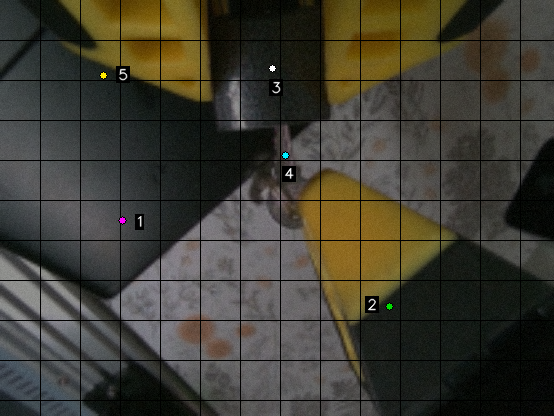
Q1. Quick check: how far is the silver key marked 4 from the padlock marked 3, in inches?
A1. About 1.0 inches.

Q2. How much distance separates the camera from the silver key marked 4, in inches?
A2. About 3.9 inches.

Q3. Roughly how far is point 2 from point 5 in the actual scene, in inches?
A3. About 10.1 inches.

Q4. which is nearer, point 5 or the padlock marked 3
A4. The padlock marked 3.

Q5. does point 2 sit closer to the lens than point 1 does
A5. Yes.

